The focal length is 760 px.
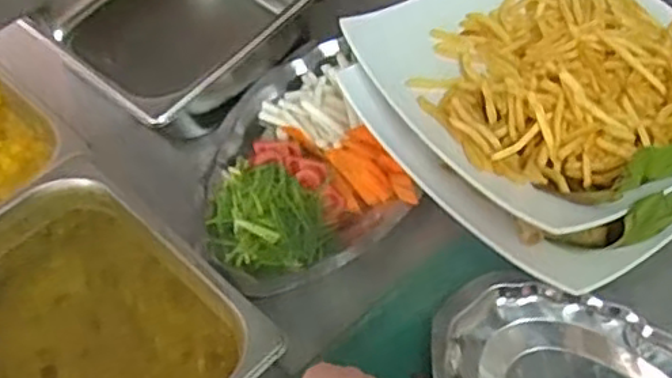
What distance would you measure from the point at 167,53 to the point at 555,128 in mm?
697

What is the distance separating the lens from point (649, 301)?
0.79m

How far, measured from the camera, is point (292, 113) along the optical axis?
95.3 cm

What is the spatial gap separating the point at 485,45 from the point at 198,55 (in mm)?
538

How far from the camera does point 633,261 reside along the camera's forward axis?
699mm

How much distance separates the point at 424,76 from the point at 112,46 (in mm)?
552

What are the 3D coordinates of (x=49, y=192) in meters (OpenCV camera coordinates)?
(-0.291, 0.006, 0.885)

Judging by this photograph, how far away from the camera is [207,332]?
2.686ft

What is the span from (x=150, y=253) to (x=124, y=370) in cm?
13.4

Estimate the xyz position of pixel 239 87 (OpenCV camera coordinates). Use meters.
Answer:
(-0.113, -0.125, 1.008)

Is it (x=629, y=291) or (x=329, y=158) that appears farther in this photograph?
(x=329, y=158)

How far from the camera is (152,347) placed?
818 millimetres

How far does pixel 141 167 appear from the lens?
3.356ft

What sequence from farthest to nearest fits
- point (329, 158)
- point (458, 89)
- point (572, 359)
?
point (329, 158), point (458, 89), point (572, 359)

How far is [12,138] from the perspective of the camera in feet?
3.43

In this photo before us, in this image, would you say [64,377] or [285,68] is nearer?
[64,377]

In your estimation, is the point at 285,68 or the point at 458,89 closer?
the point at 458,89

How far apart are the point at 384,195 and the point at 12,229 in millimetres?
400

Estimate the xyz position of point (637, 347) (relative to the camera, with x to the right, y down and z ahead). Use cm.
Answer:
(29.1, 15.4, 69.6)

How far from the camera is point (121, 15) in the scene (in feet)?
3.93

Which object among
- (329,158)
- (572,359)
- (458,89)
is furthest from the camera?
(329,158)

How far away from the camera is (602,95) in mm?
761

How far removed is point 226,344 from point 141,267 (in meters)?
0.14
